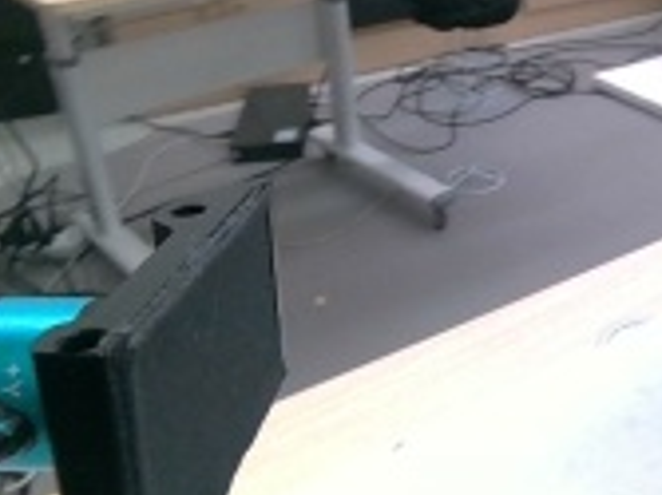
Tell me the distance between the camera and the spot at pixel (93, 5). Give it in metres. 1.25
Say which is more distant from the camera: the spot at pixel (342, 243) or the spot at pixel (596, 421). spot at pixel (342, 243)
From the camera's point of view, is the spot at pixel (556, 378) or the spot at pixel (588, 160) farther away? spot at pixel (588, 160)
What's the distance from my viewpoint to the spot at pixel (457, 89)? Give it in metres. 2.54
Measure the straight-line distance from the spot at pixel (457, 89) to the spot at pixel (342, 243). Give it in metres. 0.91
